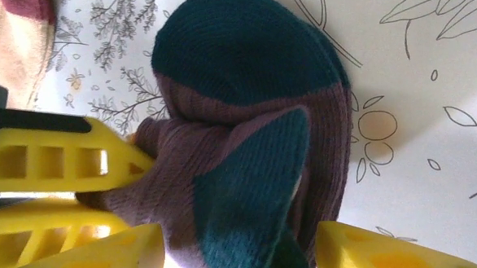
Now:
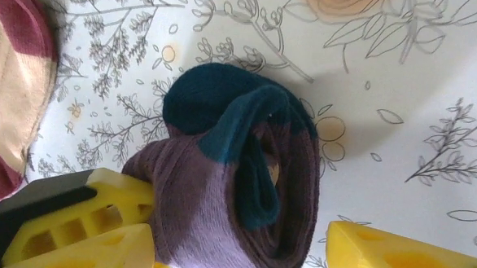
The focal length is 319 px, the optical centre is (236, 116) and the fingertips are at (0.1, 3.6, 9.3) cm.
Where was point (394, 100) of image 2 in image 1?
[468, 96]
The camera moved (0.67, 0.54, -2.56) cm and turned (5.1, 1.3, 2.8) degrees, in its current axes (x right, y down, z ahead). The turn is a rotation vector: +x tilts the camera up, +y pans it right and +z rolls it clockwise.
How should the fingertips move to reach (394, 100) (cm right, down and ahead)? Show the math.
Same point in image 1: (468, 96)
Lens distortion: small
With the camera's turn undone = (468, 96) rotated by (-5.1, -1.3, -2.8) degrees = (456, 114)
Shift in x = 456 − 394 = 62 px
Pixels from centre = 456 − 236 = 220 px
Depth = (focal length × move right − pixels from centre × move ahead) ÷ shift = (319 × 0.67 − 220 × (-2.56)) ÷ 62 = (213.73 − (-563.2)) ÷ 62 = 776.93 ÷ 62 = 12.5 cm
Right of the camera = (x − centre x) × depth ÷ focal length = (394 − 236) × 12.5 ÷ 319 = 6.2 cm
Down from the camera = (y − centre y) × depth ÷ focal length = (100 − 116) × 12.5 ÷ 319 = -0.6 cm
Offset = (right, down, depth) − fingertips = (6.2, -0.6, 12.5) − (0.1, 3.6, 9.3) = (6.1, -4.2, 3.2) cm
Between the fingers? no
